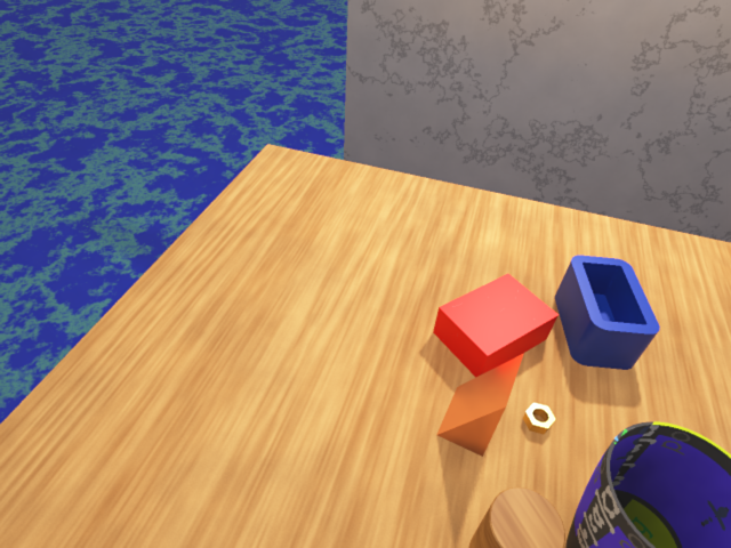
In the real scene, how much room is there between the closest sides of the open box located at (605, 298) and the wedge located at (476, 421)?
74mm.
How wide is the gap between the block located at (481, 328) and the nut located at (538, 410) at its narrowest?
35mm.
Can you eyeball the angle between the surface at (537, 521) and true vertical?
90°.
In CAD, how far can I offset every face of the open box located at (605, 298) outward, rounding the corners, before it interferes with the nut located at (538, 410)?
56mm.
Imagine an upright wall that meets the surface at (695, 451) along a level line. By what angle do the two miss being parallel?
3°.
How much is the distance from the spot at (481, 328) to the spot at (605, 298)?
129mm.
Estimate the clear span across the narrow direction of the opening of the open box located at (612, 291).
30mm.
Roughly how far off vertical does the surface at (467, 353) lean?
0°.
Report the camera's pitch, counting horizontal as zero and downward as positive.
43°.
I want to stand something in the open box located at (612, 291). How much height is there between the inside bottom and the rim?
32mm.
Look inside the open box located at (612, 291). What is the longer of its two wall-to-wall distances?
60mm.
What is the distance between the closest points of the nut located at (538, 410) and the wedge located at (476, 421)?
16mm.
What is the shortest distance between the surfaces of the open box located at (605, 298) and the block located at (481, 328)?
15mm.
